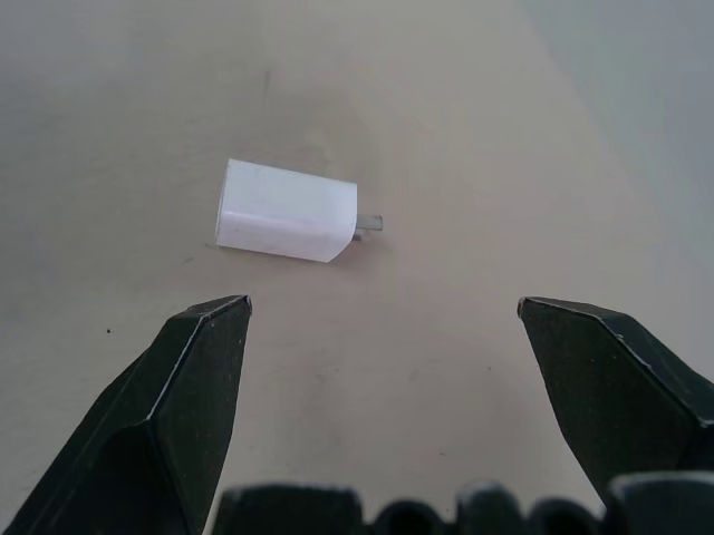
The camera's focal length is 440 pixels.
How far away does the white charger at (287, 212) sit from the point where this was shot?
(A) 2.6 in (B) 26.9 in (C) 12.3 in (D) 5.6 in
(D)
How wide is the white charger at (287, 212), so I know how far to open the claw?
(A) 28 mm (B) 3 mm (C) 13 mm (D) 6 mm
(A)
